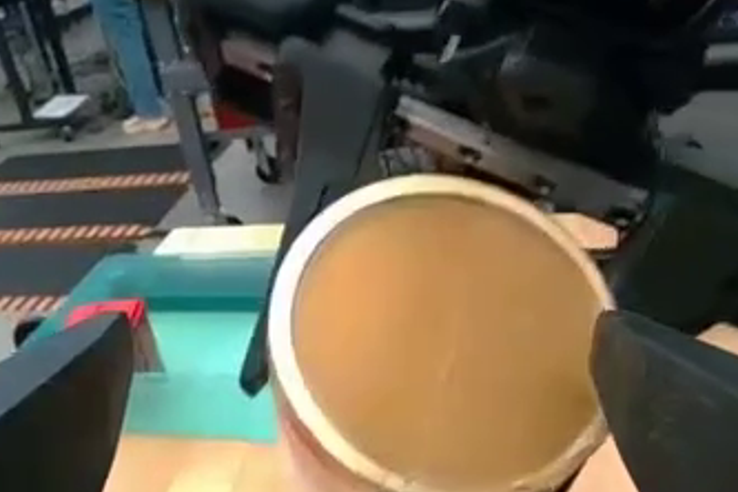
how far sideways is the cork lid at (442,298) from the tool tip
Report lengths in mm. right by 17
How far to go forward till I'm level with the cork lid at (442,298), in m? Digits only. 0.021
